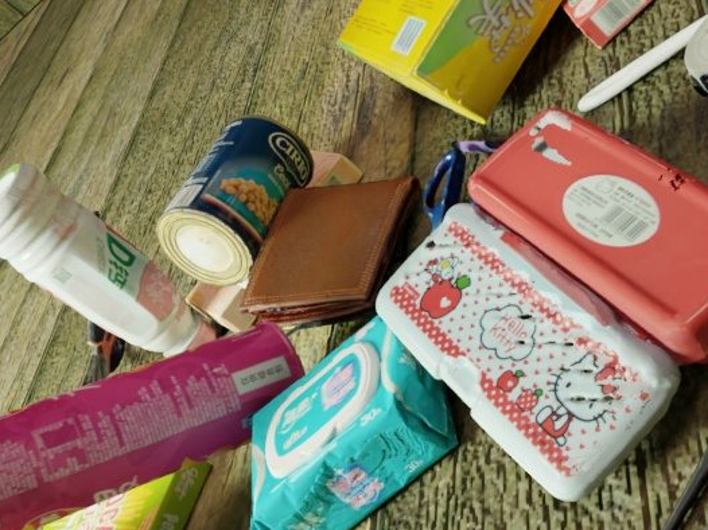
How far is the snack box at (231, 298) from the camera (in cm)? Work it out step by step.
Endpoints: (352, 160), (211, 319)
Actual size ≈ 16.6 cm
Size in pixels = √((352 − 211)² + (319 − 160)²) = 213 px
Focal length ≈ 1240 px
Depth = focal length × actual size / size in pixels = 1240 × 16.6 / 213 = 96.6 cm
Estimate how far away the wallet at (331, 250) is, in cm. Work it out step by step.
Endpoints: (243, 307), (418, 180)
Actual size ≈ 14.7 cm
Size in pixels = √((418 − 243)² + (307 − 180)²) = 216 px
Depth = focal length × actual size / size in pixels = 1240 × 14.7 / 216 = 84.4 cm
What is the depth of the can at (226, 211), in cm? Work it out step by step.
Endpoints: (282, 126), (187, 274)
Actual size ≈ 12.8 cm
Size in pixels = √((282 − 187)² + (274 − 126)²) = 176 px
Depth = focal length × actual size / size in pixels = 1240 × 12.8 / 176 = 90.2 cm
